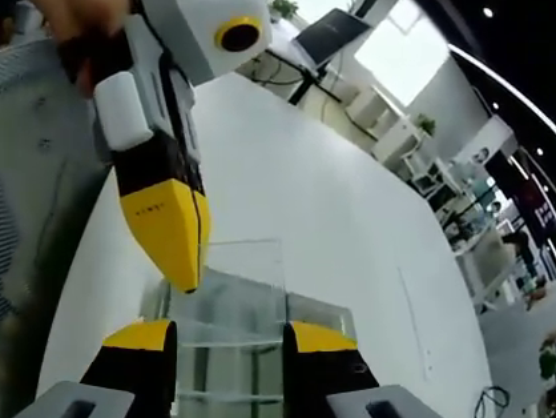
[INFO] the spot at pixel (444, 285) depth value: 724 millimetres
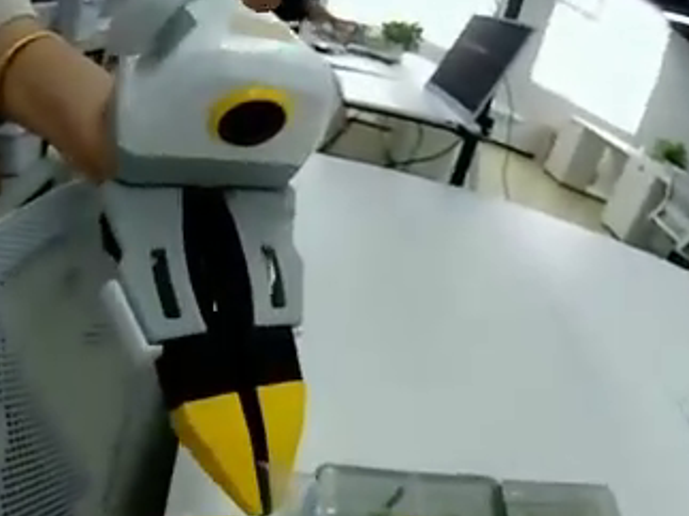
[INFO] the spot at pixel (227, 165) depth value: 155 millimetres
